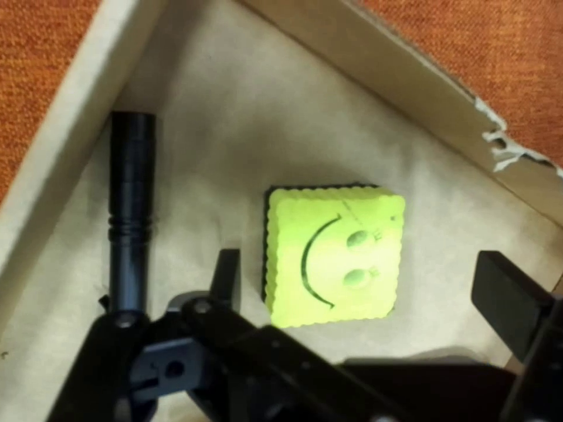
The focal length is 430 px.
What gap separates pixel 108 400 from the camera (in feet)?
0.270

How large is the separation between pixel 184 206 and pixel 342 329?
0.094 m

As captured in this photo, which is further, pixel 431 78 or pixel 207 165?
pixel 207 165

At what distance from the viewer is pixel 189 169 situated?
6.72 inches

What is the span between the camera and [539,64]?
204mm

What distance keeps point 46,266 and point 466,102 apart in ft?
0.520

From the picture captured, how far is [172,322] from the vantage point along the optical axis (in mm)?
115

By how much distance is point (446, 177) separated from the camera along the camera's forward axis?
0.641 feet

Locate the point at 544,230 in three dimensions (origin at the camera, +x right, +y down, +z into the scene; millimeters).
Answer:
(131, 9, 214)

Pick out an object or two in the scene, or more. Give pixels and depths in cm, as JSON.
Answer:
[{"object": "yellow box", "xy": [339, 257], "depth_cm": 16.2}, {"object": "black flashlight-like cylinder", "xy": [130, 204], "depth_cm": 15.4}]

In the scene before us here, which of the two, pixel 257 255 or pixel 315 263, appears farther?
pixel 257 255

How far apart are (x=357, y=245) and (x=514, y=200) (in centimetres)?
9.5

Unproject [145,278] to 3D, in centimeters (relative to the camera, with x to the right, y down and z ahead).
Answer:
(-5.2, 2.6, 16.5)

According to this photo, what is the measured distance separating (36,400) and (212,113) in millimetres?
138

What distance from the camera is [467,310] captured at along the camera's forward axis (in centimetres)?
21.4

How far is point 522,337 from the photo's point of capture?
13.0 centimetres

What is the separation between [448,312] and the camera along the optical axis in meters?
0.212

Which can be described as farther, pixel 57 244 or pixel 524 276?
pixel 57 244
